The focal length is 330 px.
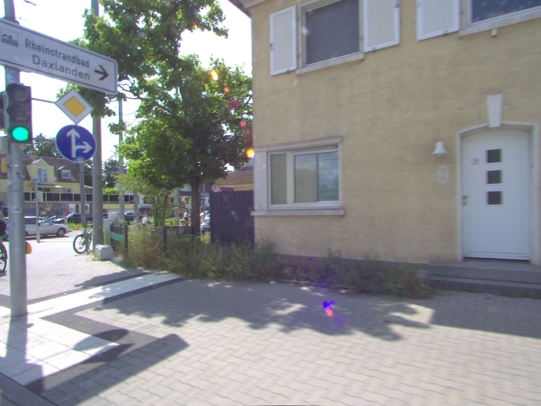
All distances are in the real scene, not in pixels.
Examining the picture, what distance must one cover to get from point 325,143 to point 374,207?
1.61m

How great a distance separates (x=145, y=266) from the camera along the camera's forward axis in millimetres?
8284

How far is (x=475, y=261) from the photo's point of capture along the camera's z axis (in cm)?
567

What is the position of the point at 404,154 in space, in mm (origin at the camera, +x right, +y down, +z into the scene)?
(2479, -864, 6066)

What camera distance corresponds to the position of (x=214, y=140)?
35.2 ft

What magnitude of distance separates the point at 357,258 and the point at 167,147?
5903 millimetres

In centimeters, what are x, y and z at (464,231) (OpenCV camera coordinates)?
(348, 50, 581)

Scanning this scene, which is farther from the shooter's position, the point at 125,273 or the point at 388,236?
the point at 125,273

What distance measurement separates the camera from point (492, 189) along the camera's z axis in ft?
18.4

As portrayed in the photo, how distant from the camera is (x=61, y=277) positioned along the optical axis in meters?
7.47

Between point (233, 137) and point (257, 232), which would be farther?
point (233, 137)

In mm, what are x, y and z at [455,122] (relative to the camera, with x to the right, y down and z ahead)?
(3192, -1324, 5609)

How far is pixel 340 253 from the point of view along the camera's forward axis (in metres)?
6.37

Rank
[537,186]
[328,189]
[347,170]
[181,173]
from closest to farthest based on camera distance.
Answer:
[537,186], [347,170], [328,189], [181,173]

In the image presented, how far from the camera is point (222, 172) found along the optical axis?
10.5 metres

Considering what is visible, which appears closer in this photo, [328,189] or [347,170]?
[347,170]

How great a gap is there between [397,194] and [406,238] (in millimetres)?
794

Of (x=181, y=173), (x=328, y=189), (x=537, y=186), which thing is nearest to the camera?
(x=537, y=186)

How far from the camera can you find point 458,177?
18.4 feet

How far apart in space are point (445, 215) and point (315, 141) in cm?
285

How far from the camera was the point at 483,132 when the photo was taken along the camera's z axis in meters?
5.61

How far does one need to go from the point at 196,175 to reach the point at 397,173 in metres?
6.28

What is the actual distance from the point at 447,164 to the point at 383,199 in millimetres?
1242
